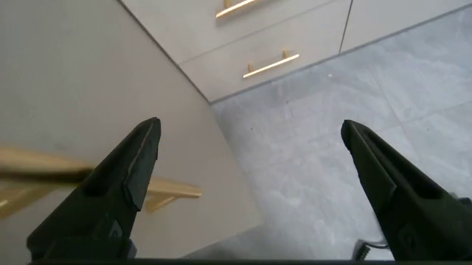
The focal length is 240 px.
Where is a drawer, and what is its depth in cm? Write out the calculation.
Pixel: (308, 34)
Edge pixels: (196, 84), (344, 23)
Apparent size = √((344 - 196)² + (84 - 23)²) = 160 px
Physical size ≈ 36.5 cm
Distance = focal length × physical size / apparent size = 240 × 36.5 / 160 = 54.8 cm
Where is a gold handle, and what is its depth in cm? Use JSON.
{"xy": [253, 72], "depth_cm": 60.6}
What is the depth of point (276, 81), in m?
0.822
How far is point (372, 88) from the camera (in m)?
0.752
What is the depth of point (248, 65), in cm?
57.5
